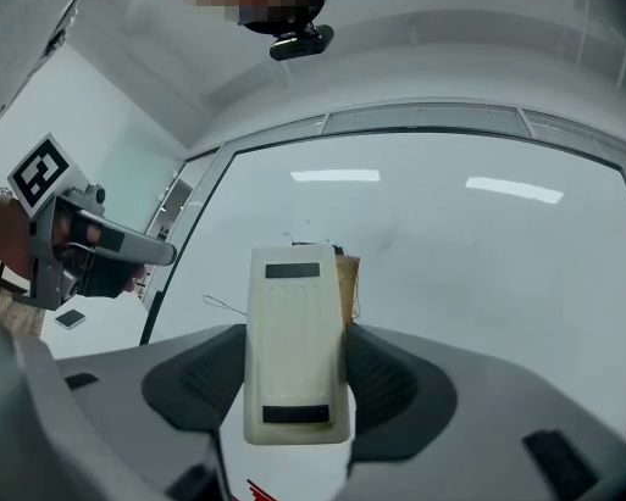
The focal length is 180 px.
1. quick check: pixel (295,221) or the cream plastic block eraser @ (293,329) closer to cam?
The cream plastic block eraser @ (293,329) is in front.
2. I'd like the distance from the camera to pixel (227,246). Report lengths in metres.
I'd estimate 0.420m.
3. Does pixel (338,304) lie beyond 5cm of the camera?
Yes
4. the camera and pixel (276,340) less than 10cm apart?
Yes
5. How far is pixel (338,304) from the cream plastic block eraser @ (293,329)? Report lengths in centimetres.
approx 2.6cm
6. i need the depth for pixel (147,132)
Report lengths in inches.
Approximately 55.1in.
